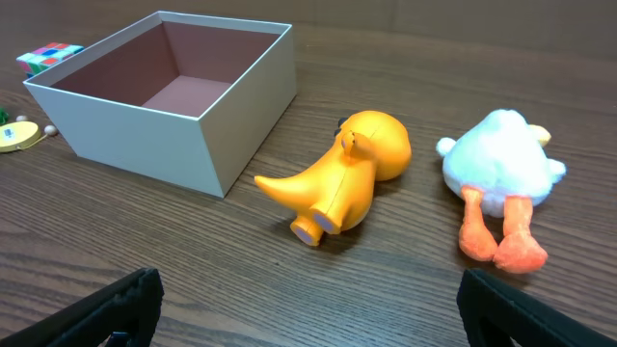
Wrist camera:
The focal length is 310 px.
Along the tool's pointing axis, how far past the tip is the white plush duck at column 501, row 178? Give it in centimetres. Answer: 14.5
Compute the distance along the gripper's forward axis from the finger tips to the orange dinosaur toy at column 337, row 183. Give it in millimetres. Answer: 136
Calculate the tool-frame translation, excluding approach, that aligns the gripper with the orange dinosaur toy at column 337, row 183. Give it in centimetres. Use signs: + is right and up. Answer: (2.3, -3.3)
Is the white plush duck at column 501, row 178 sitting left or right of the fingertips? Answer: right
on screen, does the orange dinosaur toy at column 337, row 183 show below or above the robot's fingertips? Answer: above
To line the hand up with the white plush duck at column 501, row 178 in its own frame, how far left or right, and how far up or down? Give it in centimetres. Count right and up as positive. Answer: (15.0, -3.3)
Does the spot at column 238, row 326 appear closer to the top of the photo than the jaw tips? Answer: no
